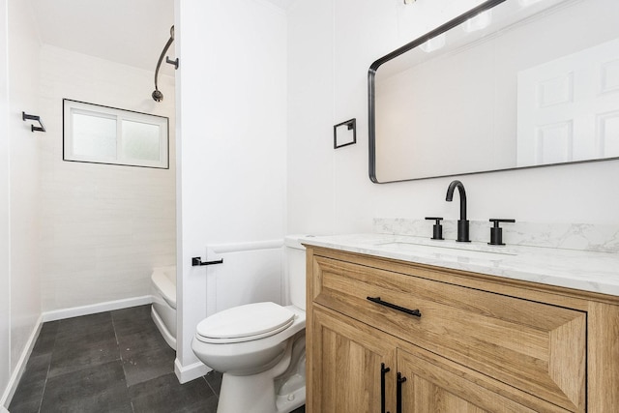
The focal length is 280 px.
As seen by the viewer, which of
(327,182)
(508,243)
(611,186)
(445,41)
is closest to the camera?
(611,186)

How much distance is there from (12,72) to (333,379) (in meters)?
2.34

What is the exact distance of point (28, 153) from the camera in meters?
1.97

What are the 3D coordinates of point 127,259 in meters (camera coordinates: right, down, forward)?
(-1.91, 0.56, 2.88)

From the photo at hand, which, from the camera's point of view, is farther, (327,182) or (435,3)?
(327,182)

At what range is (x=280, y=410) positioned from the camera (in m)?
1.41

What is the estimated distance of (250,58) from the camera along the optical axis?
202cm

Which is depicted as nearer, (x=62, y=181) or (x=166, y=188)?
(x=62, y=181)

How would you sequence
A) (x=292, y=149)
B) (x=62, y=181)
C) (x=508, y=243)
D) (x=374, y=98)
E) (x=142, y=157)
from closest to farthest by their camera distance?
(x=508, y=243) < (x=374, y=98) < (x=292, y=149) < (x=62, y=181) < (x=142, y=157)

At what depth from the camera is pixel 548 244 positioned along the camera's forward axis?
905mm

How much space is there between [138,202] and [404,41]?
2.91 m

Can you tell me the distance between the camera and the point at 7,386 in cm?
145

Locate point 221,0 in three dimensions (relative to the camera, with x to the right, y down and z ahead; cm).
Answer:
(-60, -140, 188)

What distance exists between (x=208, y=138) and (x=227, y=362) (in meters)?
1.33

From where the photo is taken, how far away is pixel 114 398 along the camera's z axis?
1.51 metres

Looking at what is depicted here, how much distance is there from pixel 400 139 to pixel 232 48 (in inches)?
54.5

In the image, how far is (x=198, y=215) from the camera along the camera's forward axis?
1787mm

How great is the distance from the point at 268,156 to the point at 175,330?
146 cm

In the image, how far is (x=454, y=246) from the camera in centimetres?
102

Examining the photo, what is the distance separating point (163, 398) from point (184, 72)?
1921 millimetres

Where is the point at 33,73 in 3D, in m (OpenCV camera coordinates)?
(-2.18, -1.05, 2.17)

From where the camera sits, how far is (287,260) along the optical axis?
5.74 feet

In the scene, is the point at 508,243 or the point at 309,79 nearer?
the point at 508,243
